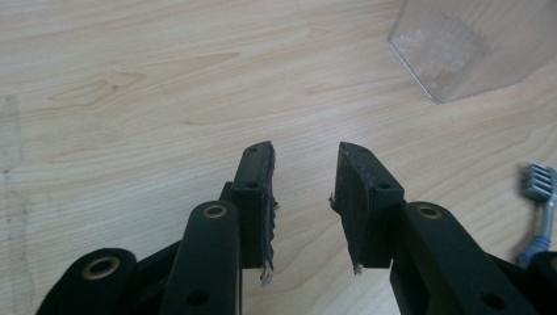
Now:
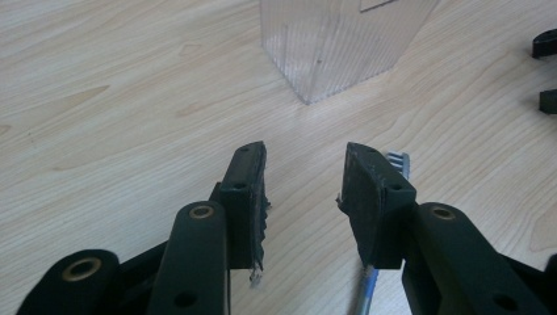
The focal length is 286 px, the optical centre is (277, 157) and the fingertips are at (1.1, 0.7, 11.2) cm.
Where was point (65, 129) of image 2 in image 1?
[197, 86]
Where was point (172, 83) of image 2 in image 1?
[301, 61]
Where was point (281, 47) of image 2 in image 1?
[414, 47]
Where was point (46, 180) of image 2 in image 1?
[178, 132]
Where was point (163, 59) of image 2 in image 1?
[291, 38]
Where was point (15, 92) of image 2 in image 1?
[150, 45]
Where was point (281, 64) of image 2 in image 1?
[411, 62]
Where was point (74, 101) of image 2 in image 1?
[205, 62]
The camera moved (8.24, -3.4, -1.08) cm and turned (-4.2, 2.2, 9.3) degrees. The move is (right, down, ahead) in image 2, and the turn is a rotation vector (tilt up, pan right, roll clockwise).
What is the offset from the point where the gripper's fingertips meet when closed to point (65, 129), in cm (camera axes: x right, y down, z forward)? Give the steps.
Same point in image 1: (197, 86)
Lens distortion: small
Corrected for the turn = (197, 86) rotated by (4.2, -2.2, -9.3) degrees = (171, 78)
Disparity in x = 171 - 65 = 106 px
Pixels from centre = 171 - 277 = -106 px
Depth = (focal length · move right - pixels from centre · move ahead) / disparity = (286 · 8.24 - (-106) · (-1.08)) / 106 = (2356.64 - 114.48) / 106 = 2242.16 / 106 = 21.2 cm
Right of the camera ≈ -15.9 cm
Down from the camera ≈ -2.1 cm
From the fingertips = (right, down, depth) - fingertips = (-15.9, -2.1, 21.2) - (1.1, 0.7, 11.2) = (-17.0, -2.8, 10.0) cm
Between the fingers? no
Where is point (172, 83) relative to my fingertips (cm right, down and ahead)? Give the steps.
Same point in image 1: (301, 61)
Lens distortion: small
Corrected for the turn = (301, 61) rotated by (4.2, -2.2, -9.3) degrees = (273, 35)
Disparity in x = 273 - 172 = 101 px
Pixels from centre = 273 - 277 = -4 px
Depth = (focal length · move right - pixels from centre · move ahead) / disparity = (286 · 8.24 - (-4) · (-1.08)) / 101 = (2356.64 - 4.32) / 101 = 2352.32 / 101 = 23.3 cm
Right of the camera = (x - centre x) · depth / focal length = (172 - 277) · 23.3 / 286 = -8.6 cm
Down from the camera = (y - centre y) · depth / focal length = (83 - 157) · 23.3 / 286 = -6.0 cm
From the fingertips = (right, down, depth) - fingertips = (-8.6, -6.0, 23.3) - (1.1, 0.7, 11.2) = (-9.7, -6.7, 12.1) cm
Between the fingers? no
